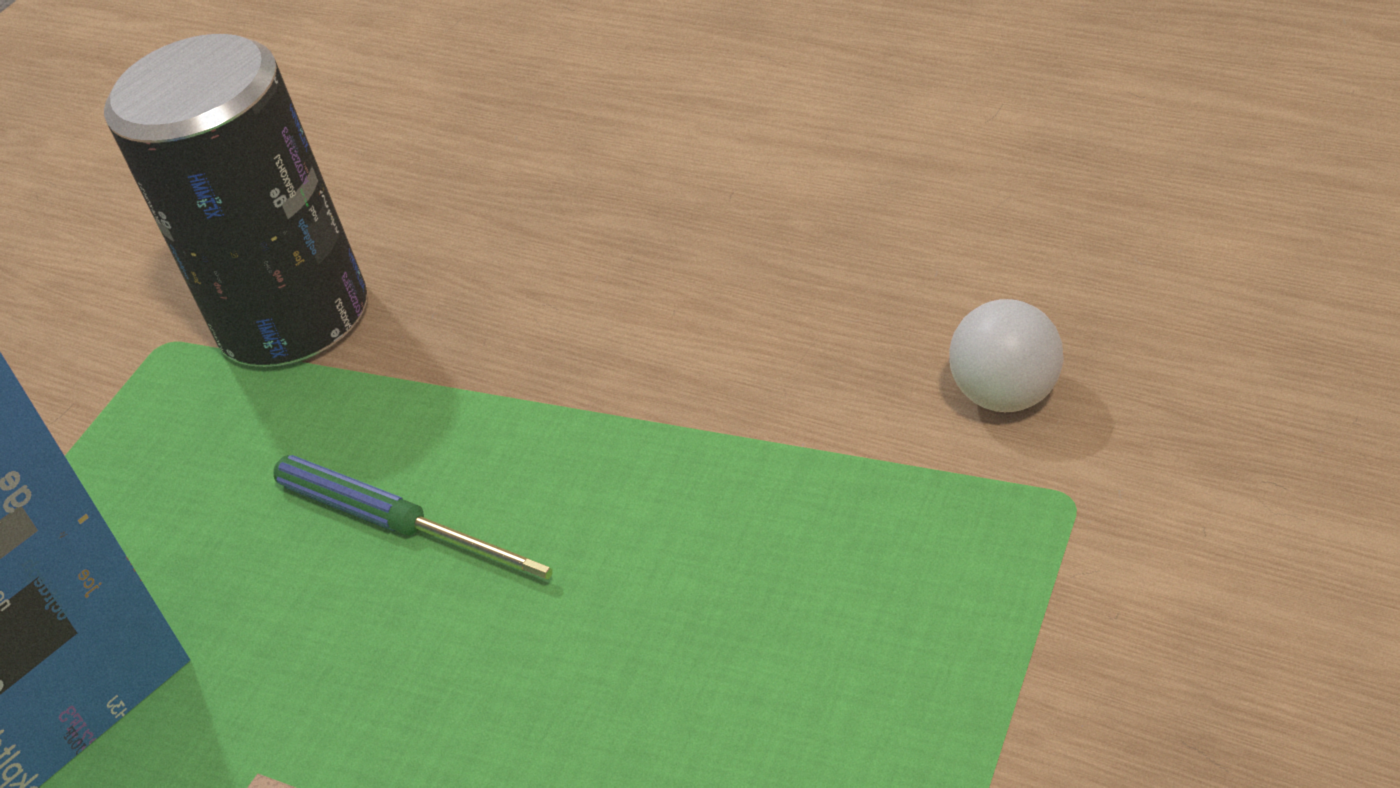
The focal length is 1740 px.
### Would you say the can near (238, 197) or the spot at pixel (1045, 60) is farther from the camera?
spot at pixel (1045, 60)

### If I'm looking through this camera, how far away is the spot at pixel (1003, 334), in mm?
599

### how far apart the can near (238, 197) and the screwdriver near (385, 509)
I need it in mm.
131

### what's the real distance the ball near (1006, 355) to the spot at pixel (988, 385)
I need it in mm.
13

### If you measured straight from the spot at pixel (1140, 289) to the spot at pixel (1045, 60) with a ruler, what would you get, in mm?
159

### I'd like the distance from the camera to the ball near (1006, 355). I need it in mm.
597

### Give the depth of the screwdriver near (385, 509) relative to the camera. I need it in mm.
627

